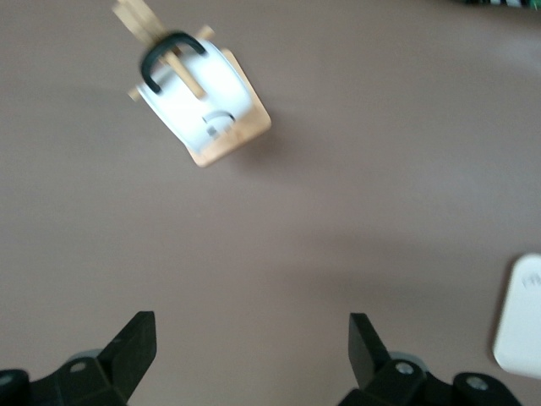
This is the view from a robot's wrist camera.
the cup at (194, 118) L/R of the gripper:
left
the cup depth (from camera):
0.33 meters
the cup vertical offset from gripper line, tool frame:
0.14 meters up
